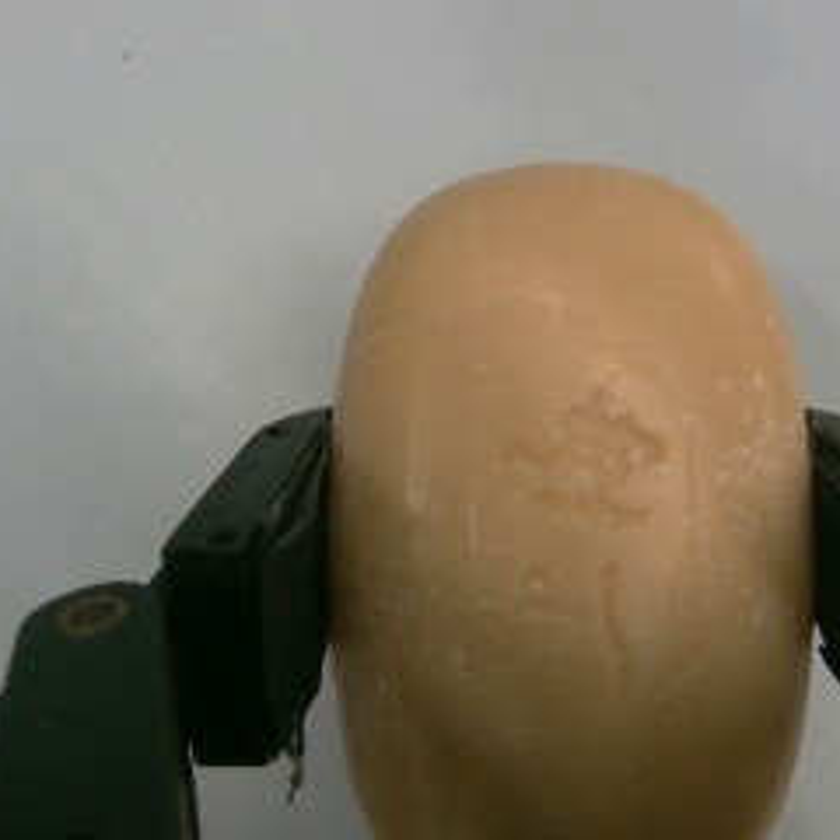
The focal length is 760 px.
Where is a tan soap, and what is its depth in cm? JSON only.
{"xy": [568, 467], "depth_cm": 7.5}
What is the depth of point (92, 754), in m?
0.051
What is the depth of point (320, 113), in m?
0.159
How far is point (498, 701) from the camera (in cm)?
7.4
